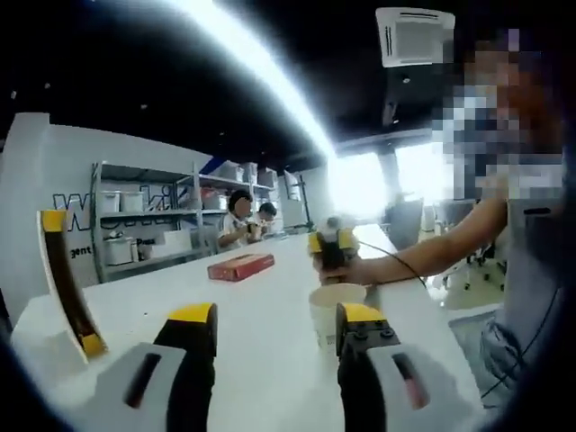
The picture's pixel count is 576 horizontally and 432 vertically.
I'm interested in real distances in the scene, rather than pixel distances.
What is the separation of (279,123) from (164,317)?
12.052 ft

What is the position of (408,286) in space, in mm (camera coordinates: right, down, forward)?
(269, 148, 330)

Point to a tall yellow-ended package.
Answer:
(70,283)

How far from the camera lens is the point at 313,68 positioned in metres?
1.933

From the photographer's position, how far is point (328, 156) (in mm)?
4891

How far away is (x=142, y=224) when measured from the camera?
2223 millimetres

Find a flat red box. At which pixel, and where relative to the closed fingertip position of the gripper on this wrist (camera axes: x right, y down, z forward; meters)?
[240,267], offset (-0.151, 0.123, 0.521)

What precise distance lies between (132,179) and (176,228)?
112.6cm

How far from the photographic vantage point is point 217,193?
3399 mm

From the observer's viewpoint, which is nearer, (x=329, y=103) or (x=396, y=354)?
(x=396, y=354)

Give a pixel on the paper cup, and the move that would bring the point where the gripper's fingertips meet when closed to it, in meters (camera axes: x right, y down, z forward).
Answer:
(330, 310), offset (0.051, 0.044, 0.052)

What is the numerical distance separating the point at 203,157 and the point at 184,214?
174.2cm

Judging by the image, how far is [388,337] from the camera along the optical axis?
0.057 m

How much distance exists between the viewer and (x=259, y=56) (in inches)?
57.02

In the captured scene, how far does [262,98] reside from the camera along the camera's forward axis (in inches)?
99.31

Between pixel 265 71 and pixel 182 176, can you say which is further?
pixel 182 176

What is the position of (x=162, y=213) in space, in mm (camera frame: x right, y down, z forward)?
(-1596, -63, 2126)

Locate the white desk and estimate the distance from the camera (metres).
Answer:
(262, 315), 0.353 metres

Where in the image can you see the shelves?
(144,216)

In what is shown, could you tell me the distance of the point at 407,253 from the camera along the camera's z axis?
0.380 m

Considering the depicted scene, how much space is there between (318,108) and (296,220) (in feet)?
6.897
